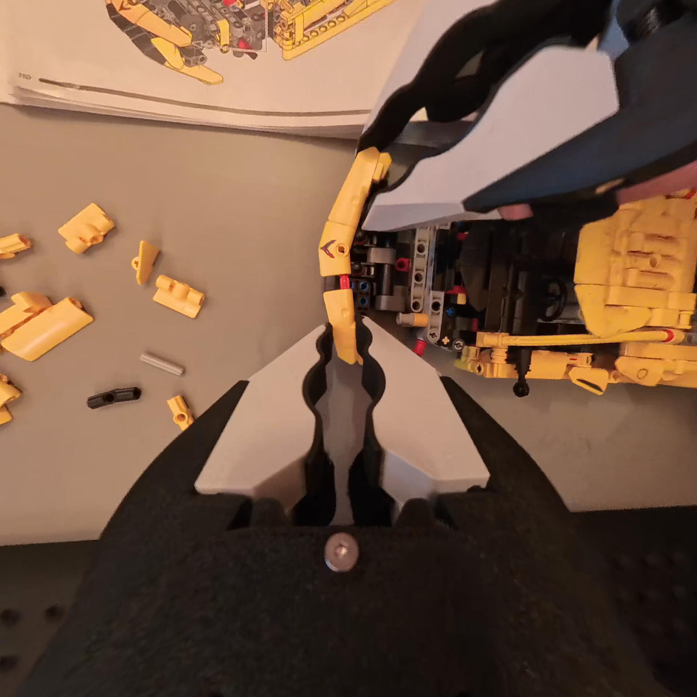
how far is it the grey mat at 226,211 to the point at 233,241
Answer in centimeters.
1.7 cm
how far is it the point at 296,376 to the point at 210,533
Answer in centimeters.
4.8 cm
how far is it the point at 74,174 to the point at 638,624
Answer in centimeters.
44.5 cm
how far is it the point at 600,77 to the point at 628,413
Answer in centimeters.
23.6 cm
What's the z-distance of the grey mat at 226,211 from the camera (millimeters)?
167 mm
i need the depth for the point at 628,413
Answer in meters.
0.215 m
